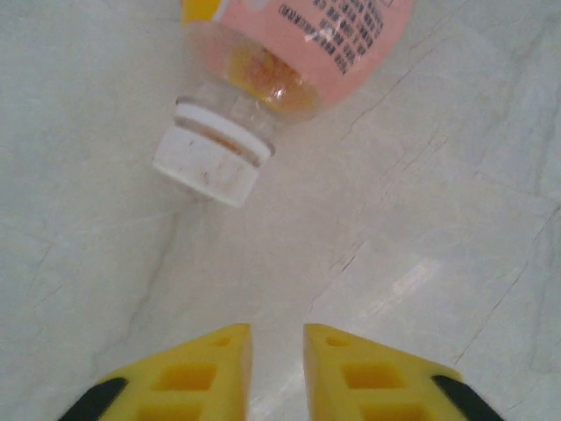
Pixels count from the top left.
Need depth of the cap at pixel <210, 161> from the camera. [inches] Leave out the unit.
3.6
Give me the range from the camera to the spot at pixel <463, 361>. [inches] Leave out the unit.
6.7
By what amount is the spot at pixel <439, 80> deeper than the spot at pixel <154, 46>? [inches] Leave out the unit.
1.3
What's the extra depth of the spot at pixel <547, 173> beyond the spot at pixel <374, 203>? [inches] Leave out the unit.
1.0
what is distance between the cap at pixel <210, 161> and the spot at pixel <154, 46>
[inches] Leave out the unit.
2.7
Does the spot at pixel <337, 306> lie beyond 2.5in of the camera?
Yes.
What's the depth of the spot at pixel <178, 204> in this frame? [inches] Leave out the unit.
5.2
